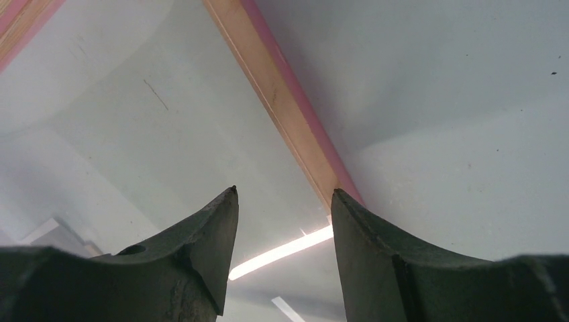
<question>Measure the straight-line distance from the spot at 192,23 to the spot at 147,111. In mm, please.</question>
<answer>88 mm</answer>
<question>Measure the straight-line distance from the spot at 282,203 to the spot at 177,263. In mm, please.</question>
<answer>139 mm</answer>
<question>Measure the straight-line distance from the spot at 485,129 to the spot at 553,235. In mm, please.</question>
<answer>62 mm</answer>
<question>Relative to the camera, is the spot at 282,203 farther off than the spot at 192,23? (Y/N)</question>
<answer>Y</answer>
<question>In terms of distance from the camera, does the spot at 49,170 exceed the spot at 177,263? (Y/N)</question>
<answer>Y</answer>
